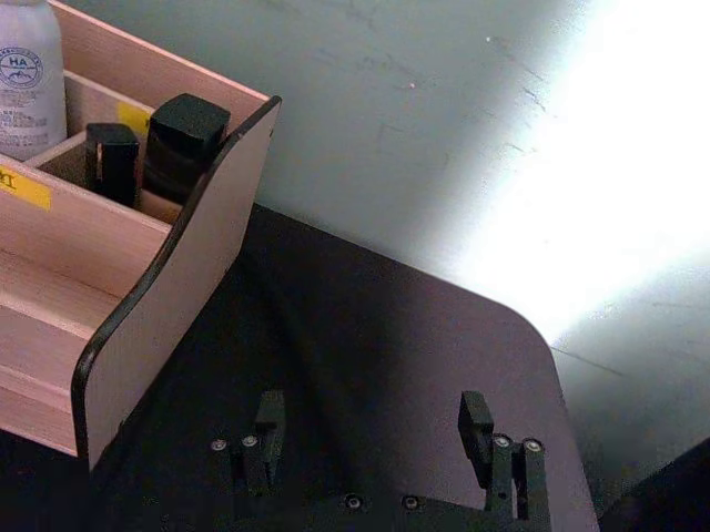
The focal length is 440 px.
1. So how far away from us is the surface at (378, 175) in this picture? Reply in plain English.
Relative to the camera, the surface at (378, 175) sits at a depth of 40.0 centimeters.
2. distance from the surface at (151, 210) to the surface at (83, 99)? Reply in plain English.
Going straight from the surface at (151, 210) to the surface at (83, 99) covers 7.7 centimeters.
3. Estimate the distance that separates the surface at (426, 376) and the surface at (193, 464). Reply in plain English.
The direct distance between the surface at (426, 376) and the surface at (193, 464) works out to 18.1 centimeters.
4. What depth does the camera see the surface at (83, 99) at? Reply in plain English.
The surface at (83, 99) is at a depth of 23.7 centimeters.
